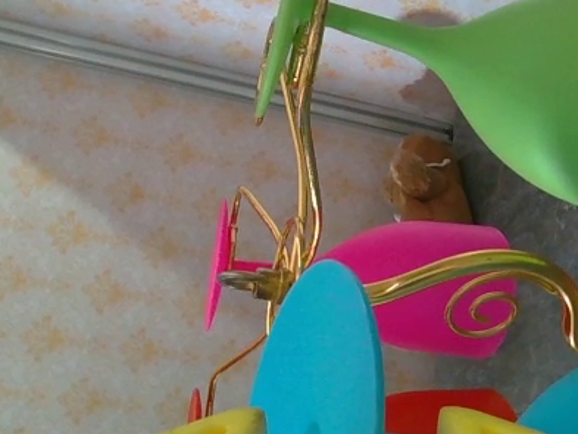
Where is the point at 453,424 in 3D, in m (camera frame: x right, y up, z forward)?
(0.024, -0.030, 0.081)

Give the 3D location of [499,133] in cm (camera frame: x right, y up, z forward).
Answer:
(7.1, 2.8, 18.9)

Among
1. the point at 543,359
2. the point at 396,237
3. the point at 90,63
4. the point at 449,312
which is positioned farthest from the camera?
the point at 90,63

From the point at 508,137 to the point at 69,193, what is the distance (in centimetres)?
74.4

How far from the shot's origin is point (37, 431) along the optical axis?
0.77m

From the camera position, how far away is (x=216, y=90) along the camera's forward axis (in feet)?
2.89

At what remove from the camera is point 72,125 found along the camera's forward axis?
85.0cm

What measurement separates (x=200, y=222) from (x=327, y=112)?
0.26 metres

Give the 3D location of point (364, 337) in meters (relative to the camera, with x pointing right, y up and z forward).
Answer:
(0.013, -0.020, 0.095)

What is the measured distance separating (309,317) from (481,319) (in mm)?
158

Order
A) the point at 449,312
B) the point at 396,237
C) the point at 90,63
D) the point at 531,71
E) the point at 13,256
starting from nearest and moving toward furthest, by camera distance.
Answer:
the point at 531,71
the point at 449,312
the point at 396,237
the point at 13,256
the point at 90,63

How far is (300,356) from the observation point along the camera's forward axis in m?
0.12

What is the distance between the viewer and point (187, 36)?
80.5 cm

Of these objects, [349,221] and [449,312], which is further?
[349,221]

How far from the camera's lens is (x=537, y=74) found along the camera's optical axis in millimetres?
174

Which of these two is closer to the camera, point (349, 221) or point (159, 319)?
point (159, 319)

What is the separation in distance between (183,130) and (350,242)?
0.58 m

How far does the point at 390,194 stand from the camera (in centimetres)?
81.1

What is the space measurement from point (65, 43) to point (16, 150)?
0.542 ft

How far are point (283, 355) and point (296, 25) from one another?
0.09 meters

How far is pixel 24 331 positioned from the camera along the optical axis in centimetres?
78.6

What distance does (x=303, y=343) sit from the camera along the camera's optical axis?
4.89 inches

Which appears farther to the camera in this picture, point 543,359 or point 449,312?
point 543,359
